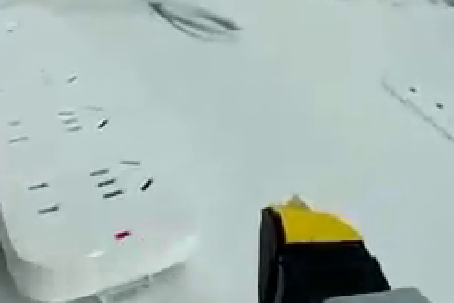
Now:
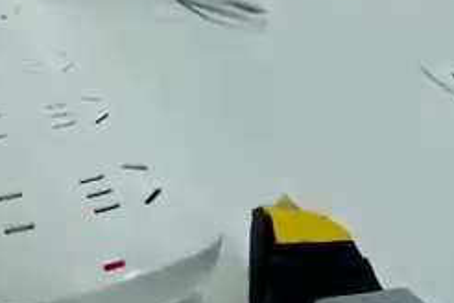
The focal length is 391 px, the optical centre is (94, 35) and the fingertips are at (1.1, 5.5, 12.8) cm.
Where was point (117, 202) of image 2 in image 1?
[120, 189]
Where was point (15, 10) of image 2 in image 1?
[19, 22]
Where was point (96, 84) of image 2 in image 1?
[98, 93]
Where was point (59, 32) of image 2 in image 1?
[60, 44]
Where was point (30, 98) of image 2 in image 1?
[43, 106]
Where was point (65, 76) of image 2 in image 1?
[71, 86]
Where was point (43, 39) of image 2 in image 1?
[46, 51]
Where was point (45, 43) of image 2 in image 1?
[48, 54]
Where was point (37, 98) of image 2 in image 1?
[49, 106]
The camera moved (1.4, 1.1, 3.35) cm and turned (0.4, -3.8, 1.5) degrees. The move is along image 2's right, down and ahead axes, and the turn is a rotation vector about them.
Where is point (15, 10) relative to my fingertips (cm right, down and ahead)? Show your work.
Match in image 1: (19, 22)
Lens distortion: small
Corrected for the turn = (19, 22) rotated by (-0.4, 3.8, -1.5) degrees = (45, 26)
Parallax in x = 45 - 15 = 30 px
Pixels from centre = 45 - 94 = -49 px
Depth = (focal length × move right - pixels from centre × move ahead) / parallax = (391 × 1.4 - (-49) × 3.35) / 30 = (547.4 - (-164.15)) / 30 = 711.55 / 30 = 23.7 cm
Right of the camera = (x - centre x) × depth / focal length = (15 - 94) × 23.7 / 391 = -4.8 cm
Down from the camera = (y - centre y) × depth / focal length = (10 - 35) × 23.7 / 391 = -1.5 cm
From the fingertips = (right, down, depth) - fingertips = (-4.8, -1.5, 23.7) - (1.1, 5.5, 12.8) = (-5.9, -7.0, 10.9) cm
If I closed now, would that point be between the fingertips? no
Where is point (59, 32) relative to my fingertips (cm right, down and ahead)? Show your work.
Match in image 1: (60, 44)
Lens distortion: small
Corrected for the turn = (60, 44) rotated by (-0.4, 3.8, -1.5) degrees = (86, 47)
Parallax in x = 86 - 59 = 27 px
Pixels from centre = 86 - 94 = -8 px
Depth = (focal length × move right - pixels from centre × move ahead) / parallax = (391 × 1.4 - (-8) × 3.35) / 27 = (547.4 - (-26.8)) / 27 = 574.2 / 27 = 21.3 cm
Right of the camera = (x - centre x) × depth / focal length = (59 - 94) × 21.3 / 391 = -1.9 cm
Down from the camera = (y - centre y) × depth / focal length = (32 - 35) × 21.3 / 391 = -0.2 cm
From the fingertips = (right, down, depth) - fingertips = (-1.9, -0.2, 21.3) - (1.1, 5.5, 12.8) = (-3.0, -5.7, 8.5) cm
If I closed now, would that point be between the fingertips? no
